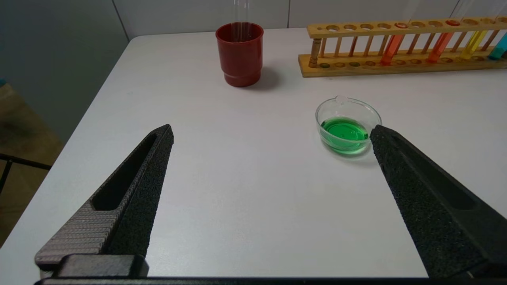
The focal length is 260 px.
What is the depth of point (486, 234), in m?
0.067
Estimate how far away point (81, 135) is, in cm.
40.5
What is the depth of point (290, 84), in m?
0.477
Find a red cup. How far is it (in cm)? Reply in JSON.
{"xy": [240, 54], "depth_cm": 42.0}
